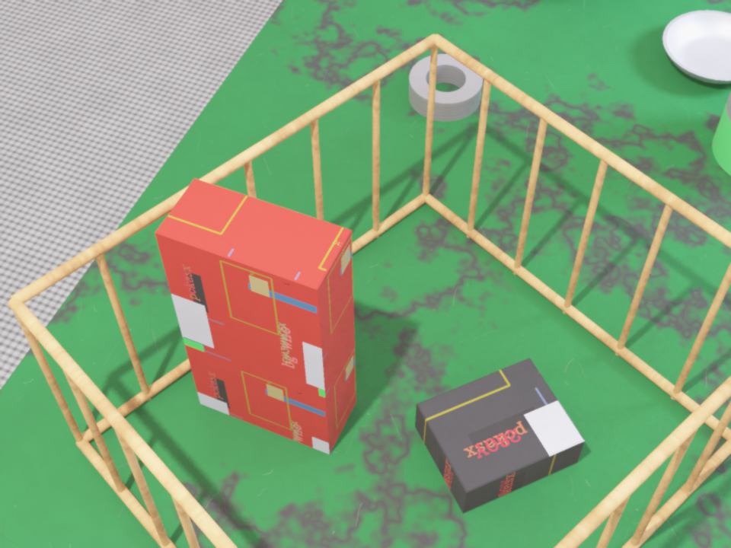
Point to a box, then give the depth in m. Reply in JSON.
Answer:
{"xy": [497, 434], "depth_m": 0.604}

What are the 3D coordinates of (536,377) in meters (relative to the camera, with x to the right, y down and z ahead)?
(0.105, 0.063, 0.628)

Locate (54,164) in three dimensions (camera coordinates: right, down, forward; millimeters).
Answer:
(-492, -173, 1615)

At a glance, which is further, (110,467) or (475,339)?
(475,339)

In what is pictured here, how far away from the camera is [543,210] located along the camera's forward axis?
0.749 metres

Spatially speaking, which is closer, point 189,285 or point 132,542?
point 189,285

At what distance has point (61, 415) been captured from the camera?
0.648m

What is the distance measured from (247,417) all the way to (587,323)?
0.232m

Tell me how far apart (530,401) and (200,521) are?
0.248 m

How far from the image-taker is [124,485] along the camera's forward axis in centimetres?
61.1

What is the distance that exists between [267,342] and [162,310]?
6.56 inches

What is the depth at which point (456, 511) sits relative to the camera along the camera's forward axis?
0.606m

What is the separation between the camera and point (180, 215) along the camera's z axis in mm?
521

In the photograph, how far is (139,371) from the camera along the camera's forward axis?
62.6 cm

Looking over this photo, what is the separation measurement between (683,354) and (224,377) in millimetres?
300

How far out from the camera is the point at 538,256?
0.723 metres

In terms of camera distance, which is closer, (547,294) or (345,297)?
(345,297)

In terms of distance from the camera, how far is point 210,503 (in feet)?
2.003
